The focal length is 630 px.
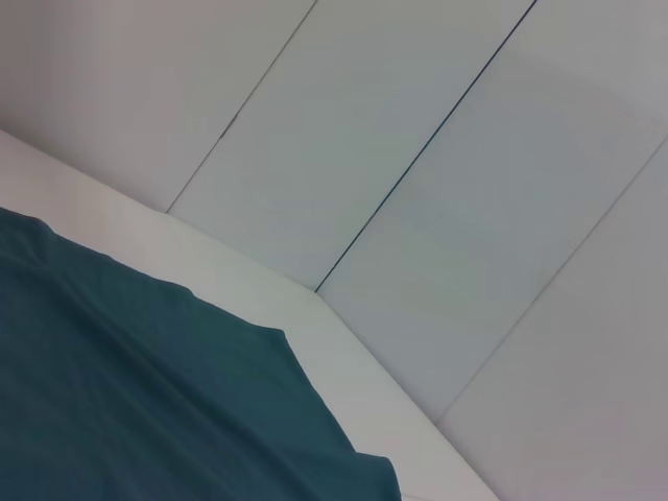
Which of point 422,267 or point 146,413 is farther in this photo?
point 422,267

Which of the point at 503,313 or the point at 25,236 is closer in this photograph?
the point at 25,236

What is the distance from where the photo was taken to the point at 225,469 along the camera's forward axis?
0.477m

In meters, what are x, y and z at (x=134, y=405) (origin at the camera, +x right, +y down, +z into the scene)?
(-0.142, 0.111, 0.472)

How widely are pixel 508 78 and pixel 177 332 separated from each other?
2.554 feet

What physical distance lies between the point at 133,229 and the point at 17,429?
487 millimetres

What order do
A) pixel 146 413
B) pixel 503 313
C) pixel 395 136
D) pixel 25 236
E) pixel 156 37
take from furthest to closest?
1. pixel 395 136
2. pixel 503 313
3. pixel 156 37
4. pixel 25 236
5. pixel 146 413

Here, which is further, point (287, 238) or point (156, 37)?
point (287, 238)

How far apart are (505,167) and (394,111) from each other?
8.56 inches

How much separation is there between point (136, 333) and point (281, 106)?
0.548m

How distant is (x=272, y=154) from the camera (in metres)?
1.052

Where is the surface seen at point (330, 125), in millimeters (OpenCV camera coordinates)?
(6, -219, 1078)

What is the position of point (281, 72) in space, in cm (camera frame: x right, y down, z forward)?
(-7.1, -28.2, 98.4)

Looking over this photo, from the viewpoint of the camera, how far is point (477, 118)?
1145mm

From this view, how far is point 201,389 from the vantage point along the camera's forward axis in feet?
1.779

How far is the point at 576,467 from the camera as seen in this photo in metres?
0.869

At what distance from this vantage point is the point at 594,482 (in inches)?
33.42

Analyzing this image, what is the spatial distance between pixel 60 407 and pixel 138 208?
54.9cm

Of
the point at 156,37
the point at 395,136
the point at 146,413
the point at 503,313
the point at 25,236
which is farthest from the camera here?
the point at 395,136

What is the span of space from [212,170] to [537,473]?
0.658m

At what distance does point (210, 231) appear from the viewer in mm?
1066

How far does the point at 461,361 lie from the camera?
3.372ft

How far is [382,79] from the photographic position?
1080mm
